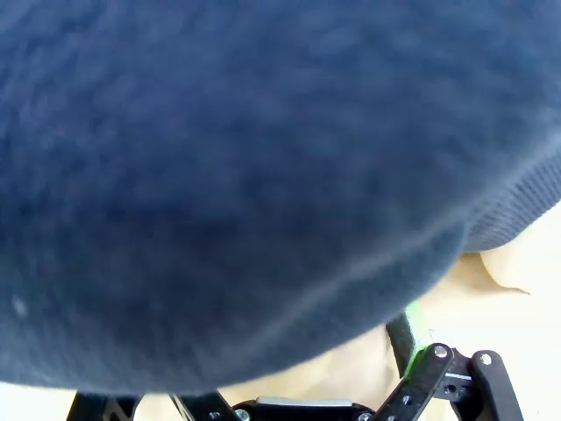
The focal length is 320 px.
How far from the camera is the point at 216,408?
8.1cm

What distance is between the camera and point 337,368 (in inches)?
5.66

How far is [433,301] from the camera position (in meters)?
0.159

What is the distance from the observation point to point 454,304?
158mm

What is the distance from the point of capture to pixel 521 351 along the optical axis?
0.448 feet
